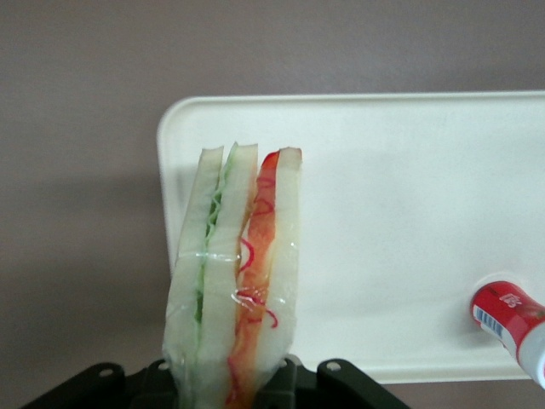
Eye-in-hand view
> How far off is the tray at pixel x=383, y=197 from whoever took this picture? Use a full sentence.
The range from the camera to the tray at pixel x=383, y=197 is 28 cm.
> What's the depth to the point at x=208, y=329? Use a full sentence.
Seen from the camera, the point at x=208, y=329 lies at a depth of 10 cm.
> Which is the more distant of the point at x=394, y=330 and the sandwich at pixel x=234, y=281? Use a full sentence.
Ranking the point at x=394, y=330 and the sandwich at pixel x=234, y=281 by depth, the farther comes out as the point at x=394, y=330.
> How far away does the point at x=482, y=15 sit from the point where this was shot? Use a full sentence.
The z-distance from the camera to the point at x=482, y=15 is 26 cm.
